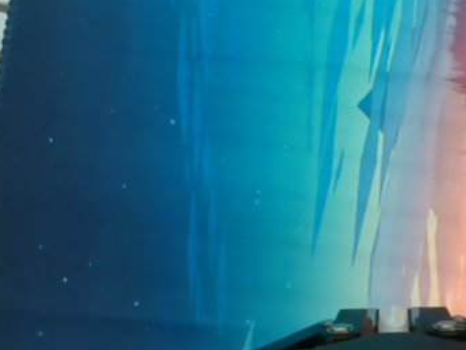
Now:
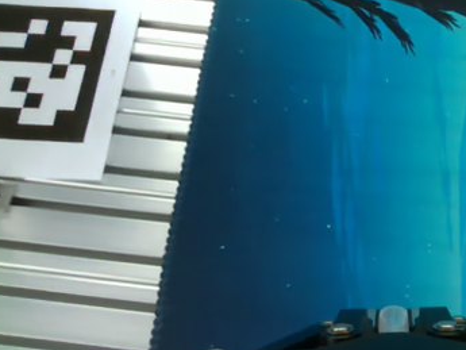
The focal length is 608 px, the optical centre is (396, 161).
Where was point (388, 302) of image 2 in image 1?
[237, 209]
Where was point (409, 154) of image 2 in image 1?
[270, 42]
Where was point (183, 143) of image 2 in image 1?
[3, 15]
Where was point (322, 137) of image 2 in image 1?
[168, 15]
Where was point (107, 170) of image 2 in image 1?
out of view
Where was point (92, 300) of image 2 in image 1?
out of view
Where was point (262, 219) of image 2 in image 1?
[96, 110]
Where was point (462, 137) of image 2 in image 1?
[332, 25]
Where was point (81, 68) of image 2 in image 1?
out of view
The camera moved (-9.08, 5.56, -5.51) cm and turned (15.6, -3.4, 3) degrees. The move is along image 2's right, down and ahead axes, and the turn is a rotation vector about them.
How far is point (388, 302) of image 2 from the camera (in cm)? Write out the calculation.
Same point in image 1: (237, 209)
Lens distortion: small
Corrected for the turn = (237, 209) rotated by (-15.6, 3.4, -3) degrees = (274, 390)
Disparity in x = 274 - 388 = -114 px
Pixels from centre = 274 - 396 = -122 px
Depth = (focal length × move right - pixels from centre × move ahead) / disparity = (608 × (-9.08) - (-122) × (-5.51)) / (-114) = (-5520.64 - 672.22) / (-114) = -6192.86 / (-114) = 54.3 cm
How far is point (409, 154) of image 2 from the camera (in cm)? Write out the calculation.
Same point in image 1: (270, 42)
Lens distortion: small
Corrected for the turn = (270, 42) rotated by (-15.6, 3.4, -3) degrees = (307, 215)
Disparity in x = 307 - 409 = -102 px
Pixels from centre = 307 - 396 = -89 px
Depth = (focal length × move right - pixels from centre × move ahead) / disparity = (608 × (-9.08) - (-89) × (-5.51)) / (-102) = (-5520.64 - 490.39) / (-102) = -6011.03 / (-102) = 58.9 cm
